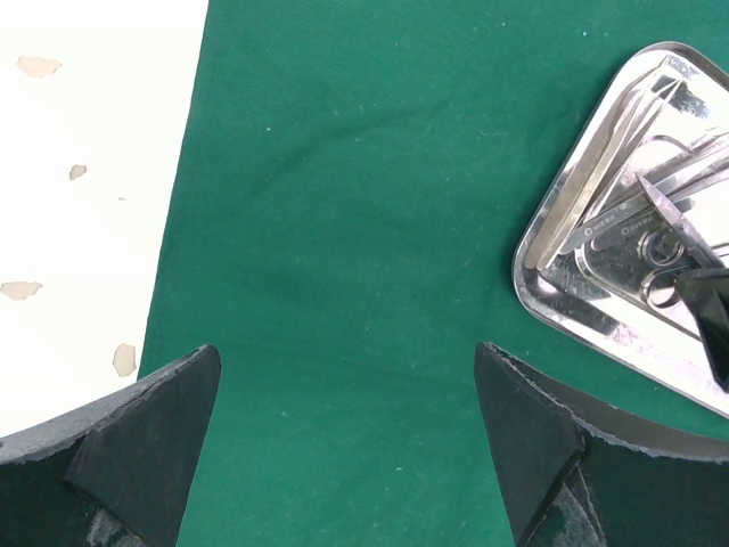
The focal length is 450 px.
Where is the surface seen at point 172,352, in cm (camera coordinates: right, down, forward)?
(-10.6, 4.0, 23.5)

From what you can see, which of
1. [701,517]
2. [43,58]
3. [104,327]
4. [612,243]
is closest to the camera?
[701,517]

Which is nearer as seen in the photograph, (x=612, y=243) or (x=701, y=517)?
(x=701, y=517)

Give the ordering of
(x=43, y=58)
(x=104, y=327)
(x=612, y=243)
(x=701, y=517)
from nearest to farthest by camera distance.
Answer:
1. (x=701, y=517)
2. (x=43, y=58)
3. (x=104, y=327)
4. (x=612, y=243)

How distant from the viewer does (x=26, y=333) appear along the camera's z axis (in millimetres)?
226

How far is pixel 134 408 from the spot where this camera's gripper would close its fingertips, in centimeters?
6.9

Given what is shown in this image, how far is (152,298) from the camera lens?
0.23 metres

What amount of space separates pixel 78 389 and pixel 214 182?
0.14 meters

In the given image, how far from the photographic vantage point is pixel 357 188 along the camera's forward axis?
230 millimetres

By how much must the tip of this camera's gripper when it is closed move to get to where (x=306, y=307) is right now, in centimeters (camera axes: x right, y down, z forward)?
(-2.7, -0.8, 9.2)

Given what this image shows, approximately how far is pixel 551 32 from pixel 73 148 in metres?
0.25

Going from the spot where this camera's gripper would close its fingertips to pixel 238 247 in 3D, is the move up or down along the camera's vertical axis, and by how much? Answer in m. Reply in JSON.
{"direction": "up", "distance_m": 0.039}

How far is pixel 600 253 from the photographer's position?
26.1 centimetres

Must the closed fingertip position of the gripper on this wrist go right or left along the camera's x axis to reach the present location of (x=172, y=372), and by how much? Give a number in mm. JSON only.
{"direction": "left", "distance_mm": 44}

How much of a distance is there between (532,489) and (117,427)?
0.09 meters

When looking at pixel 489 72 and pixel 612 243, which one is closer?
pixel 489 72

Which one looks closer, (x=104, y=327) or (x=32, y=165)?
(x=32, y=165)

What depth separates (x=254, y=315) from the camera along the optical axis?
0.778ft

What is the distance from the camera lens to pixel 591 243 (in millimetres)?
258

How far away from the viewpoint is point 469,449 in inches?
10.96

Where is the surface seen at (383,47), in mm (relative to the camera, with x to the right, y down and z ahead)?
(6, -113, 217)

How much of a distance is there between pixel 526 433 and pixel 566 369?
7.75 inches

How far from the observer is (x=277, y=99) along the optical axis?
215mm

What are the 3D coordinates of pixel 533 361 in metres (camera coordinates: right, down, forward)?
(0.099, 0.052, 0.271)

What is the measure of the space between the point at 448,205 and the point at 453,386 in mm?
108

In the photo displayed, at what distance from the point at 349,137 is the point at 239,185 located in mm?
60

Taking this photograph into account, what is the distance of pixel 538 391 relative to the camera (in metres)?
0.10
